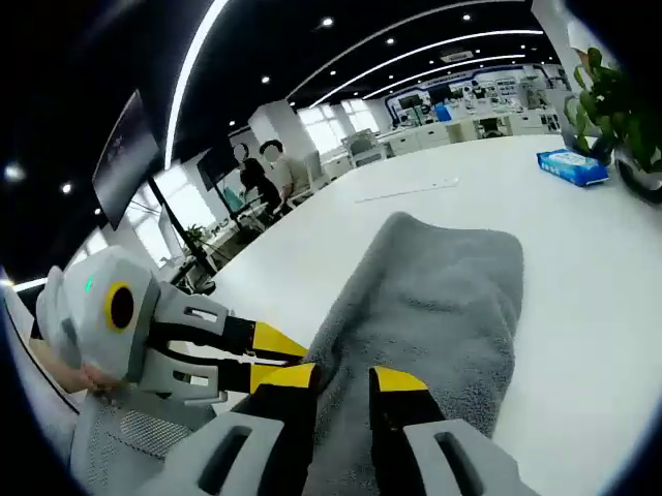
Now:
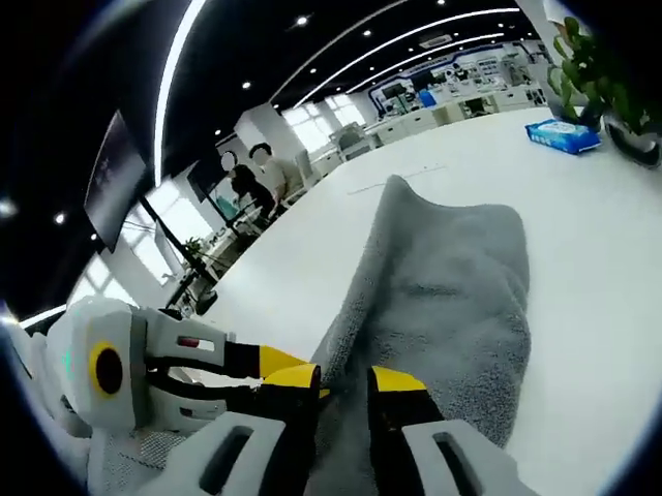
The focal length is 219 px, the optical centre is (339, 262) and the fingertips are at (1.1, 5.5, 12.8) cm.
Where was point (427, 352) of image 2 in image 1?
[419, 362]
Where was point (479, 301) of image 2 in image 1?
[470, 321]
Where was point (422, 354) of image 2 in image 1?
[414, 364]
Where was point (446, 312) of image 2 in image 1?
[439, 326]
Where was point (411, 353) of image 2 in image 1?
[404, 361]
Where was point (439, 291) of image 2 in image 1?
[434, 307]
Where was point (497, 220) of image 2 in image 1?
[495, 246]
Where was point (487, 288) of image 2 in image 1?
[479, 310]
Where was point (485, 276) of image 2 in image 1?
[479, 298]
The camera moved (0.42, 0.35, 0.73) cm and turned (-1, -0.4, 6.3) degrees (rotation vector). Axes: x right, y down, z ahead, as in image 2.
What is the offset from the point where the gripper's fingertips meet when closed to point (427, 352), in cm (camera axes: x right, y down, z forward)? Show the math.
Same point in image 1: (419, 362)
Lens distortion: too large to triangulate
Estimated depth ~ 13.3 cm
Right of the camera ~ 6.1 cm
Down from the camera ~ 6.3 cm
From the fingertips = (right, down, depth) - fingertips = (6.1, 6.3, 13.3) - (1.1, 5.5, 12.8) = (5.0, 0.8, 0.5) cm
Would the fingertips close on that exact spot? maybe
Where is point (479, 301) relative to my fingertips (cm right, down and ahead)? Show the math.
Same point in image 1: (470, 321)
Lens distortion: too large to triangulate
Estimated depth ~ 13.7 cm
Right of the camera ~ 10.4 cm
Down from the camera ~ 2.9 cm
From the fingertips = (right, down, depth) - fingertips = (10.4, 2.9, 13.7) - (1.1, 5.5, 12.8) = (9.3, -2.6, 0.9) cm
Would the fingertips close on that exact spot? no
